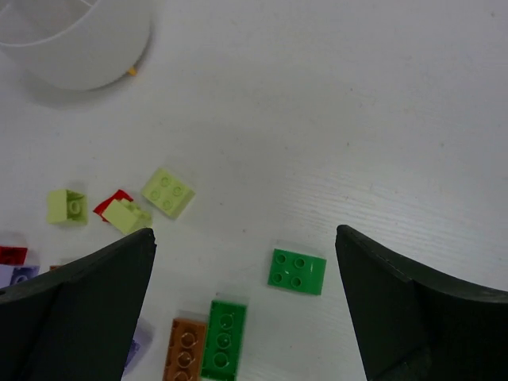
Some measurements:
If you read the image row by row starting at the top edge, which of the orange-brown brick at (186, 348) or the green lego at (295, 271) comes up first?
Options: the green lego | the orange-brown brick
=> the green lego
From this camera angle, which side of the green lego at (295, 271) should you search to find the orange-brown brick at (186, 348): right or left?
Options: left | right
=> left
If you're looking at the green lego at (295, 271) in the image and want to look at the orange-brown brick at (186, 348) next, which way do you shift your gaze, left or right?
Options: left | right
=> left
